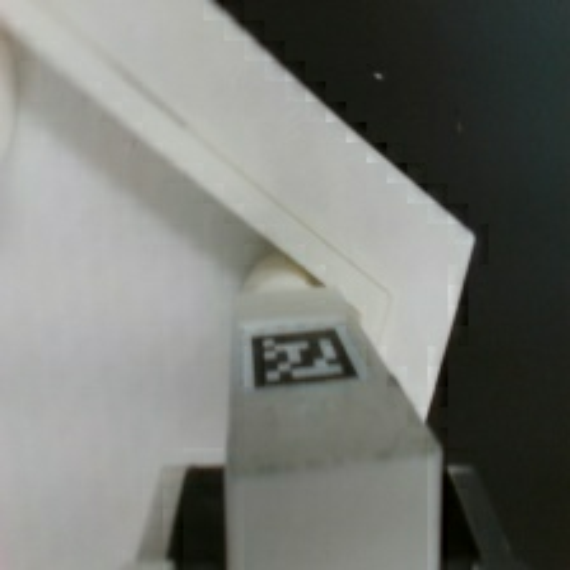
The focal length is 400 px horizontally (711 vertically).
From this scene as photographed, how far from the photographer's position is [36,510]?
151 millimetres

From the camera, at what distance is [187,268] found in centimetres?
14.7

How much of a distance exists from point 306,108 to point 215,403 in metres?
0.073

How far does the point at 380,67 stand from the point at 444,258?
0.048 m

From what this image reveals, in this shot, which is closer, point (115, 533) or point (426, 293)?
point (426, 293)

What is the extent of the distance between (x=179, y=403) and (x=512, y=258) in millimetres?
132

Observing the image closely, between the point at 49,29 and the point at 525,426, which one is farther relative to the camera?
the point at 525,426

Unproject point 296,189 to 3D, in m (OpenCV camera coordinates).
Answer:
(0.002, -0.015, 0.119)

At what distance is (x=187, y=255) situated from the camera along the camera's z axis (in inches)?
5.76

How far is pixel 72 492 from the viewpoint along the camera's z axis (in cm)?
15.1

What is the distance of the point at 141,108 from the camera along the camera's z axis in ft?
0.372

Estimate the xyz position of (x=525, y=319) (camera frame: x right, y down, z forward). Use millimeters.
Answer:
(94, 9, 160)

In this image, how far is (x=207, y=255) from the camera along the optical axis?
14.7cm

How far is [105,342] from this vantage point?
0.147m

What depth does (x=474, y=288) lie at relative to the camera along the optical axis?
15.7 cm

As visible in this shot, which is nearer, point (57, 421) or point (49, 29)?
point (49, 29)

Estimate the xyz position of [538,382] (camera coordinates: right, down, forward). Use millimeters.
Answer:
(101, 23, 163)

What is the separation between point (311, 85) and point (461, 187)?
0.201 feet

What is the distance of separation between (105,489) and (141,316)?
4.0 cm

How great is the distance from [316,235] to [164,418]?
2.89 inches

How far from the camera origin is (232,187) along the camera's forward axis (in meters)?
0.117
